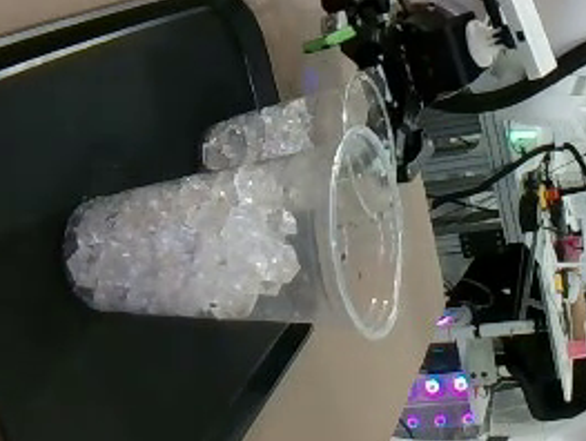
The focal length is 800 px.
**Question:** How much farther into the scene does the point at column 137, row 324 lie than the cups @ column 219, row 246? Tell me briefly.
**Answer:** My estimate is 100 mm.

**Question:** Which is nearest the camera out of the point at column 386, row 404 and the point at column 208, row 36? Tell me briefly.
**Answer:** That would be the point at column 208, row 36.

**Question:** Are the camera and the point at column 47, row 152 less than 760 mm apart? Write 1 for yes and 0 for no.
**Answer:** 1

**Question:** From this vantage point, how far off is the tray @ column 10, row 134? Tell me briefly.
**Answer:** Estimated at 361 mm.

**Question:** Camera-to-point at column 259, row 402 range? Tell me briefly.
**Answer:** The point at column 259, row 402 sits about 531 mm away.

**Question:** If you measured straight from the tray @ column 10, row 134 to the point at column 137, row 324 with a ruler, what would you get? Tell me briefly.
**Answer:** I'd say 133 mm.

**Question:** At what distance from the camera does the point at column 377, row 76 appear? Tell me briefly.
**Answer:** 593 mm from the camera.

